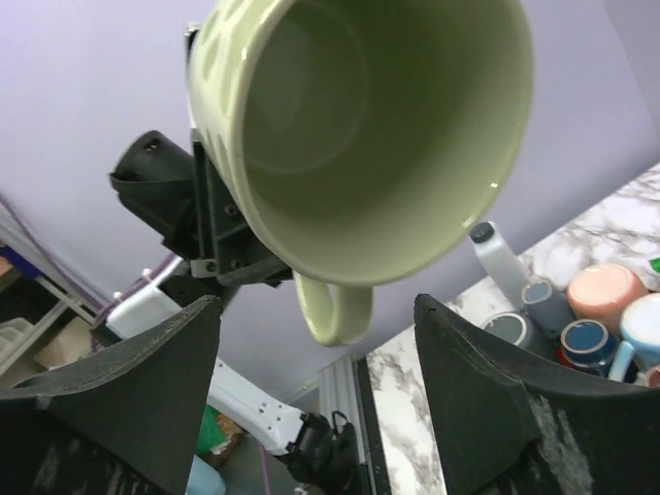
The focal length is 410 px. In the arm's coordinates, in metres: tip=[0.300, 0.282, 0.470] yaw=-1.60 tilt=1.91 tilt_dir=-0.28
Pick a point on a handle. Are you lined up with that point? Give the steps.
Handle: at (337, 320)
Going straight down, the gripper lands at: (325, 313)
Offset right in the image: about 0.006 m
Offset up in the image: about -0.010 m
Image right, in the arm's axes = (cos(yaw), sin(yaw)) = (cos(-1.60), sin(-1.60)) = (-0.029, -1.000)
Image up, in the arm's axes = (-sin(yaw), cos(yaw)) = (1.000, -0.029)
Move = offset right * image right + offset up * image up = 0.006 * (-0.029, -1.000) + (-0.010) * (1.000, -0.029) = (-0.010, -0.006) m
Goal = tip + move = (0.300, 0.282) + (-0.010, -0.006) = (0.290, 0.276) m
Distance to move = sqrt((-0.010)^2 + (-0.006)^2) = 0.012 m
Lined up (within 0.02 m)? 0.012 < 0.02, so yes
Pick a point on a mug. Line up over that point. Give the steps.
Mug: at (361, 124)
Going straight down, the gripper lands at: (325, 313)
Offset right in the image: about 0.047 m
Offset up in the image: about 0.061 m
Image right, in the arm's axes = (cos(yaw), sin(yaw)) = (cos(-1.60), sin(-1.60)) = (-0.029, -1.000)
Image up, in the arm's axes = (-sin(yaw), cos(yaw)) = (1.000, -0.029)
Move = offset right * image right + offset up * image up = 0.047 * (-0.029, -1.000) + 0.061 * (1.000, -0.029) = (0.060, -0.049) m
Goal = tip + move = (0.300, 0.282) + (0.060, -0.049) = (0.360, 0.233) m
Distance to move = sqrt(0.060^2 + (-0.049)^2) = 0.077 m
Lined up already (within 0.02 m)? 0.077 >= 0.02, so no
